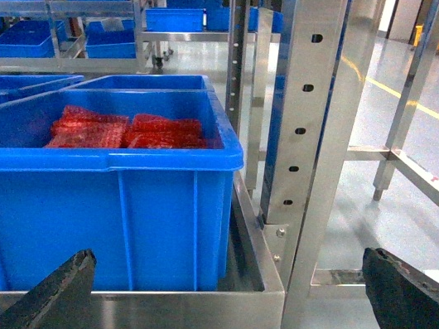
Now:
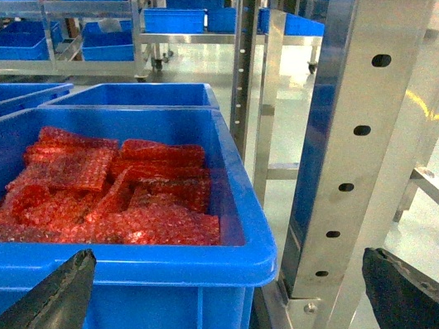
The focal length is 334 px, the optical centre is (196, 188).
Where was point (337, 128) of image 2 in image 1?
[291, 87]
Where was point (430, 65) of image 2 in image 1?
[351, 42]
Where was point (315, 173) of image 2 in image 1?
[279, 121]
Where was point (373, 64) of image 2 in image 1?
[311, 40]
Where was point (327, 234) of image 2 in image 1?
[290, 169]
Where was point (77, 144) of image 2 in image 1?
[95, 120]
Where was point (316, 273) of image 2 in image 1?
[284, 202]
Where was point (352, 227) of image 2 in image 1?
[307, 163]
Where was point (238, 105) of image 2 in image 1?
[232, 94]
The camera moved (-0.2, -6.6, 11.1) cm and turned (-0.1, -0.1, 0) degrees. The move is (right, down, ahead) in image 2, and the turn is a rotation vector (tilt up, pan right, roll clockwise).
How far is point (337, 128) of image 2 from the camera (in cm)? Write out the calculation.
Match in image 1: (291, 87)
Lens distortion: small
With the camera's turn undone = (291, 87) rotated by (0.1, 0.1, 0) degrees = (292, 86)
Shift in x = 292 − 337 = -45 px
Pixels from centre = 292 − 196 = 96 px
Depth = (focal length × move right − pixels from centre × move ahead) / shift = (334 × (-0.2) − 96 × 11.1) / (-45) = (-66.8 − 1065.6) / (-45) = -1132.4 / (-45) = 25.2 cm
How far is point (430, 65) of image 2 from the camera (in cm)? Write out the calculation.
Match in image 1: (351, 42)
Lens distortion: small
With the camera's turn undone = (351, 42) rotated by (0.1, 0.1, 0) degrees = (352, 41)
Shift in x = 352 − 430 = -78 px
Pixels from centre = 352 − 196 = 156 px
Depth = (focal length × move right − pixels from centre × move ahead) / shift = (334 × (-0.2) − 156 × 11.1) / (-78) = (-66.8 − 1731.6) / (-78) = -1798.4 / (-78) = 23.1 cm
